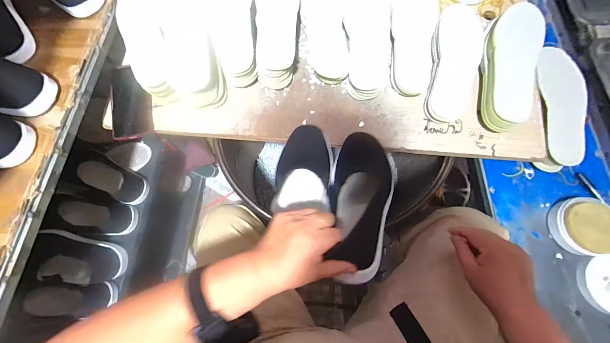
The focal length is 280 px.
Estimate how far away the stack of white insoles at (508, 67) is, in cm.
56.1
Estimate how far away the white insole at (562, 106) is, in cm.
61.3
